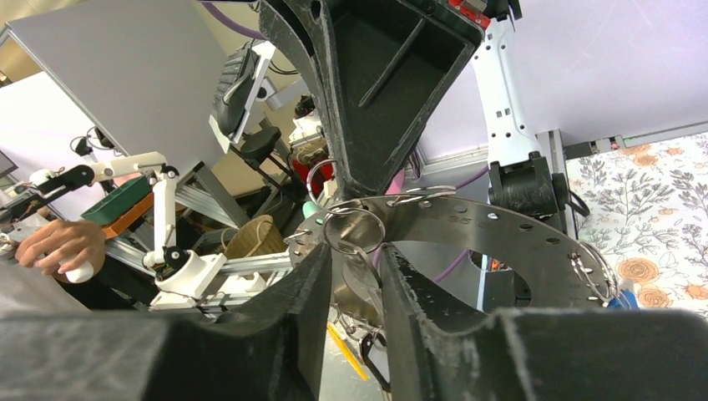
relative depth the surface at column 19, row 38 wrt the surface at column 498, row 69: 1097 millimetres
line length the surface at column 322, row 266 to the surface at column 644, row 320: 91 millimetres
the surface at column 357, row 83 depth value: 143 millimetres
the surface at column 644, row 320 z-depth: 32 millimetres
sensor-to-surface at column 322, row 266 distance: 115 millimetres
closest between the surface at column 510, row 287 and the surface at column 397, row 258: The surface at column 397, row 258
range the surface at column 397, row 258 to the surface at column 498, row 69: 413 millimetres
